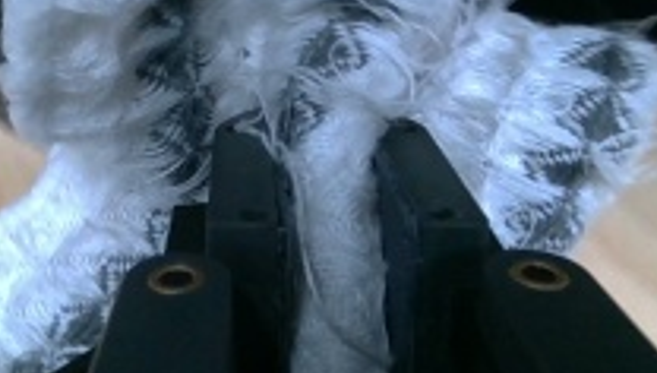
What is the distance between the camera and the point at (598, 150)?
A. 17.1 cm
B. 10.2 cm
B. 10.2 cm
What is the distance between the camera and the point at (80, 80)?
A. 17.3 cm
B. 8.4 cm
B. 8.4 cm
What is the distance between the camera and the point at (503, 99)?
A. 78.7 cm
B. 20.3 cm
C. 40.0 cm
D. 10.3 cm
D. 10.3 cm
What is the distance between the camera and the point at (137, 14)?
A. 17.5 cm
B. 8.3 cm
B. 8.3 cm
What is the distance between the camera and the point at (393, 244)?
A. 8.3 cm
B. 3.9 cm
A. 8.3 cm
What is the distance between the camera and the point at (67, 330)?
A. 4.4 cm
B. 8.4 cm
B. 8.4 cm
